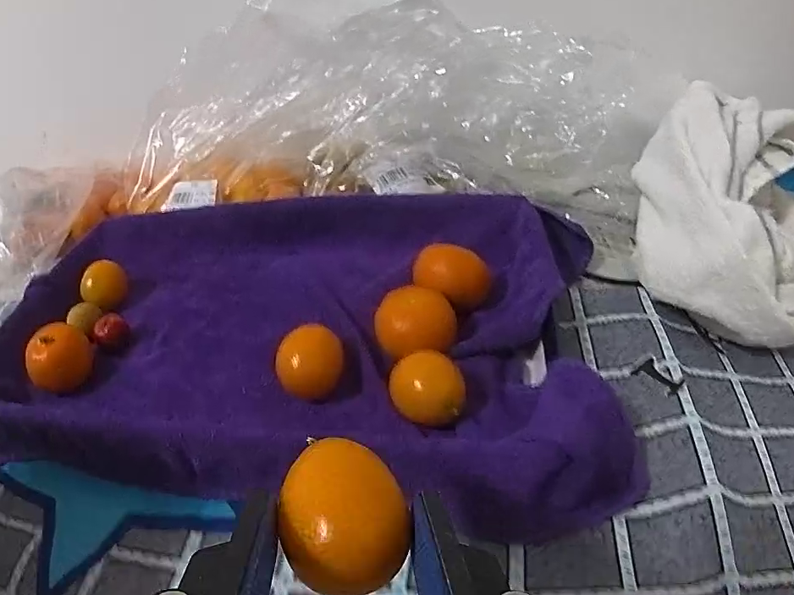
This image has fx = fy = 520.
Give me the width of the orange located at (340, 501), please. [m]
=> 0.029 m.
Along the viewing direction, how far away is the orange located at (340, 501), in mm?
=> 107 mm.
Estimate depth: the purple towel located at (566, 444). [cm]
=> 16.6 cm.
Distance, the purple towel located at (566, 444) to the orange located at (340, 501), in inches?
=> 3.8 in.
